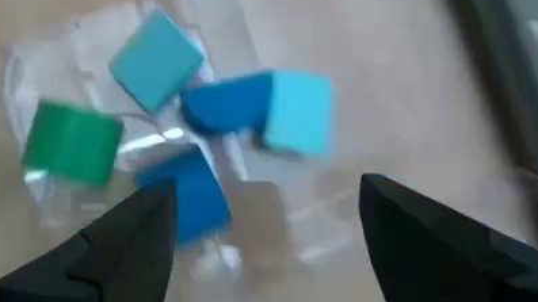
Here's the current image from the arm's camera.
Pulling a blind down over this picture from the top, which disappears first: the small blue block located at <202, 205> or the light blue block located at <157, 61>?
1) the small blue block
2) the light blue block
2)
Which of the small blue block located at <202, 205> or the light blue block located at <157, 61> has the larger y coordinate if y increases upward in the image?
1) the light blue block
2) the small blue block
1)
